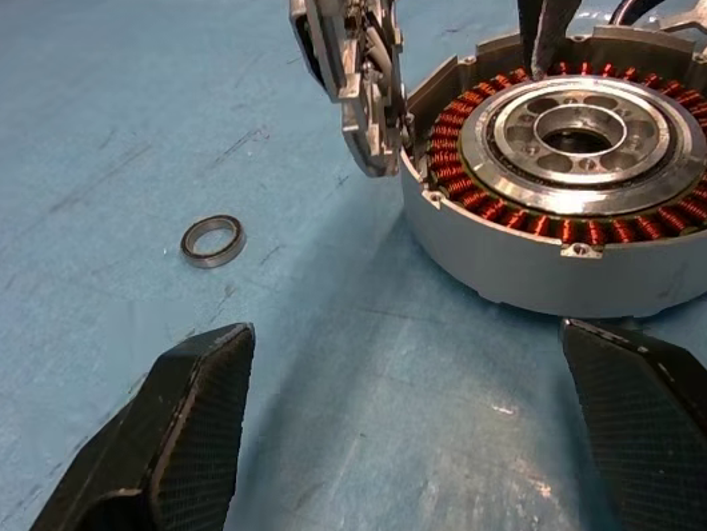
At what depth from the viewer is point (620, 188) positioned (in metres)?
0.12

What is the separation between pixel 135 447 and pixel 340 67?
0.07 metres

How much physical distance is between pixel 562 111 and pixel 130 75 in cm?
21.5

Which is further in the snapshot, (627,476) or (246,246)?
(246,246)

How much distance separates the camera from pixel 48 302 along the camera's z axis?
6.57 inches

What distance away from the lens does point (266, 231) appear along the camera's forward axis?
0.557 feet

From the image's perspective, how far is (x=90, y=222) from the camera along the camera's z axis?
0.19m

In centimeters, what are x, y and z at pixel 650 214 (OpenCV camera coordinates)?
(6.6, -1.1, 11.5)

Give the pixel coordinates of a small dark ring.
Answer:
(212,240)

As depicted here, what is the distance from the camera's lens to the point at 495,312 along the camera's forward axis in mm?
134

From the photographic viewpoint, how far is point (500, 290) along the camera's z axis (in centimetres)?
12.1

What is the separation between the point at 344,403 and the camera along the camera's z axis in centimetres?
12.6

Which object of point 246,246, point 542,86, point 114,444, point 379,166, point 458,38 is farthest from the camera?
point 458,38

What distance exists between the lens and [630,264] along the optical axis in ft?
0.34

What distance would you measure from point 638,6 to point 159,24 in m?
0.24

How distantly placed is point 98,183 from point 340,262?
0.372ft

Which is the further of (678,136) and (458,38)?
(458,38)

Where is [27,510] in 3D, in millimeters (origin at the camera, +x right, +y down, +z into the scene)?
(-77, 58, 121)
